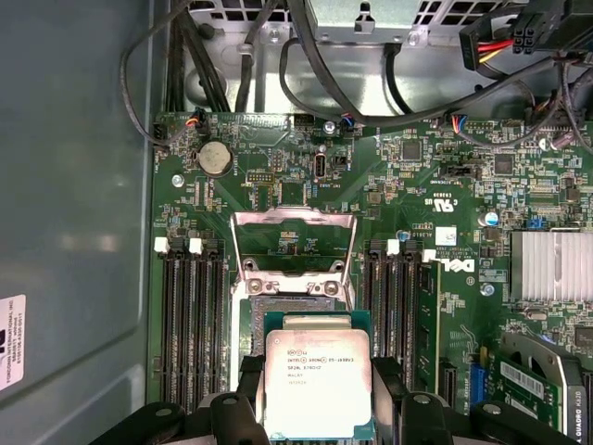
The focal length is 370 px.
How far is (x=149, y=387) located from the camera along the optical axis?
227 mm

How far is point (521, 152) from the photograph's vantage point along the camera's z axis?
0.751 feet

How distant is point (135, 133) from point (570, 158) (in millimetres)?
267

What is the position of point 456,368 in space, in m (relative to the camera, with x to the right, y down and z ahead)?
(0.096, 0.085, 0.218)

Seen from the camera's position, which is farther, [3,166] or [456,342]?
[456,342]

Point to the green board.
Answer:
(417,185)

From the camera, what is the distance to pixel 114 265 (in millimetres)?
193

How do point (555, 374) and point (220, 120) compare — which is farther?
point (220, 120)

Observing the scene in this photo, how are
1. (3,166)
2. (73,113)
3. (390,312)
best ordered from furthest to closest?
(390,312)
(73,113)
(3,166)

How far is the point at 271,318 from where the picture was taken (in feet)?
0.47

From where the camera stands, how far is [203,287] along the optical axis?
0.743 ft

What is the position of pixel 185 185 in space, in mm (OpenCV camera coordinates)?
(-70, -26, 231)

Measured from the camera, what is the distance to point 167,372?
0.739ft

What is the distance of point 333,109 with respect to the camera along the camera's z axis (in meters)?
0.24

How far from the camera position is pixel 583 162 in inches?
8.98

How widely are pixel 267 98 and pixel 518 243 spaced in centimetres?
18.4

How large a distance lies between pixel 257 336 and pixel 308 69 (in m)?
0.18

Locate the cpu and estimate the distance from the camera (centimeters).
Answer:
(317, 384), 13.6 centimeters

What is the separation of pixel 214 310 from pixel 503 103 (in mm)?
232
